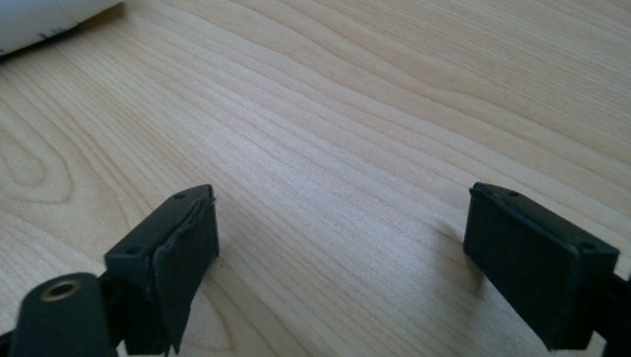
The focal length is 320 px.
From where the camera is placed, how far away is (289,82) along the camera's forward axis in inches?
5.47

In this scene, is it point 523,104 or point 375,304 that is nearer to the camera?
point 375,304

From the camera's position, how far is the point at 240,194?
0.115 m

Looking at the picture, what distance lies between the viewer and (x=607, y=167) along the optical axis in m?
0.121

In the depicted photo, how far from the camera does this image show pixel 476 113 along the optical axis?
0.132 metres

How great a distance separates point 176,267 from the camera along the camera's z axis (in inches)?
2.57

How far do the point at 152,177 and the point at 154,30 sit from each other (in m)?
0.083

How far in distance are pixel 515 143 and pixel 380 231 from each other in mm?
66

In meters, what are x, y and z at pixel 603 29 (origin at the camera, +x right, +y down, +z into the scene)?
(0.139, -0.072, 0.155)

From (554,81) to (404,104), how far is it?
69mm

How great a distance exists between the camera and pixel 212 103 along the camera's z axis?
0.134 m

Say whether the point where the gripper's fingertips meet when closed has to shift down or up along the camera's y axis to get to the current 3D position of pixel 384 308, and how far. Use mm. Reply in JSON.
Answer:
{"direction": "down", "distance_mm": 33}

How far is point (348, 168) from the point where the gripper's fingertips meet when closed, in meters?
0.013

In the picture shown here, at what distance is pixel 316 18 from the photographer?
0.159 m

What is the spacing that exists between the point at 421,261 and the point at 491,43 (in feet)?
0.368

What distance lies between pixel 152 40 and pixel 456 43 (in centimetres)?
14.3

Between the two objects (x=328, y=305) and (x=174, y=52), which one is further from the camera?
(x=174, y=52)

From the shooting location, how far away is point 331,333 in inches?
3.71

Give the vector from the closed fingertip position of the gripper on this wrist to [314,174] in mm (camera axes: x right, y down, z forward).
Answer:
(-9, -8, 6)

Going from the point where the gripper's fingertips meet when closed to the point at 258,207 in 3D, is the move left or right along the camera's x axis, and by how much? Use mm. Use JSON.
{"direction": "left", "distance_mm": 29}

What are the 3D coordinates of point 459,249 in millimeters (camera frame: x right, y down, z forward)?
(47, 23, 106)

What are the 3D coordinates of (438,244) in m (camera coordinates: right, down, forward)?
(0.041, 0.022, 0.107)

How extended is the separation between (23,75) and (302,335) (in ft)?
0.529

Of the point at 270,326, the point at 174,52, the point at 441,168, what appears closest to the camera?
the point at 270,326

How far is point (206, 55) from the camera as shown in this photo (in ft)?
0.481

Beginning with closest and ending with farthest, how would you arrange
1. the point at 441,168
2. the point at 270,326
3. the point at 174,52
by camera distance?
the point at 270,326, the point at 441,168, the point at 174,52
